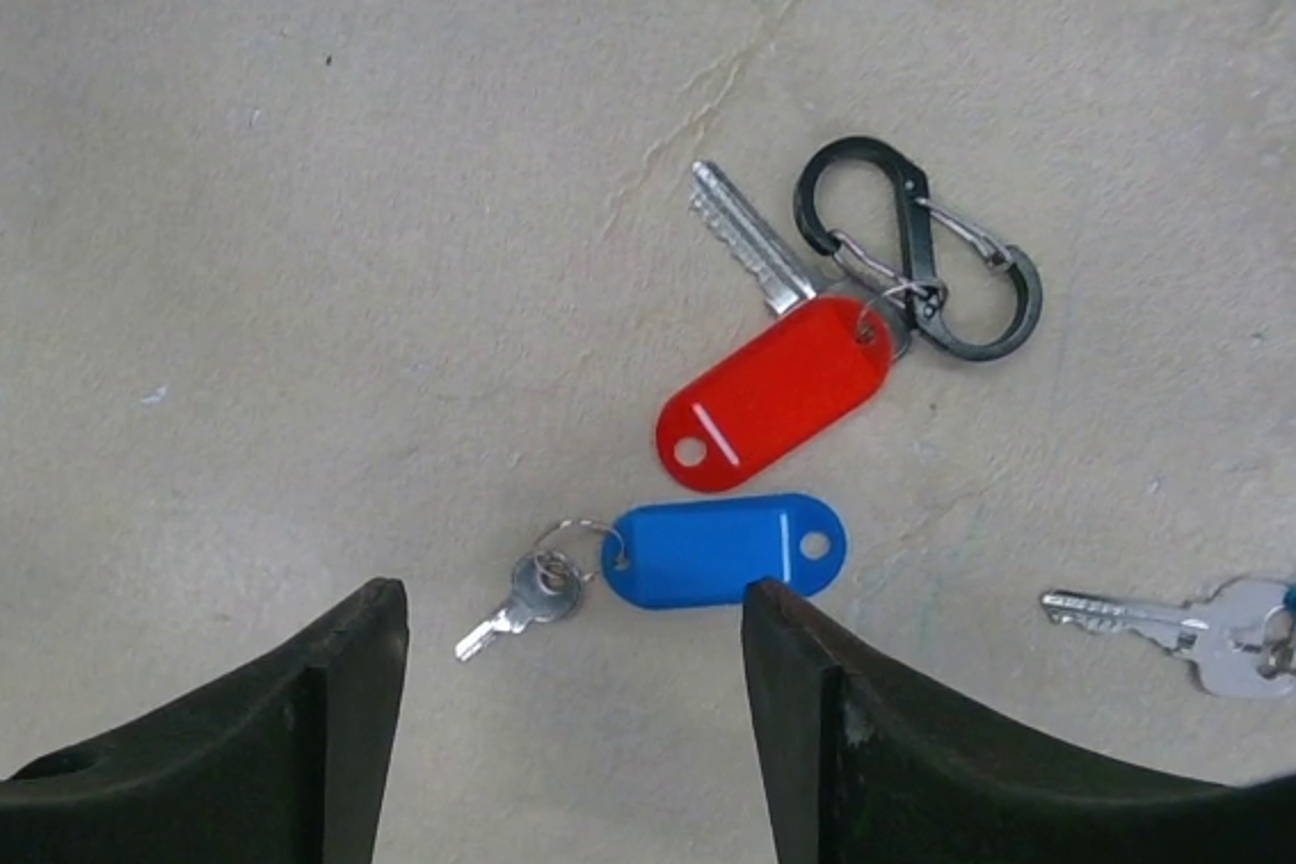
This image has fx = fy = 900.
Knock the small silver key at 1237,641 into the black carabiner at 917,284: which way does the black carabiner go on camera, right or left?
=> Left.
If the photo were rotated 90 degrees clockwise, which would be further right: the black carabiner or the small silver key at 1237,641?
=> The black carabiner.
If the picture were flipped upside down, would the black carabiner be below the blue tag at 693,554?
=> Yes.
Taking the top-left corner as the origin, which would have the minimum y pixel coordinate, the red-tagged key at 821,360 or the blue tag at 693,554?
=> The red-tagged key.
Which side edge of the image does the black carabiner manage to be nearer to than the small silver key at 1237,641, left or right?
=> Left.
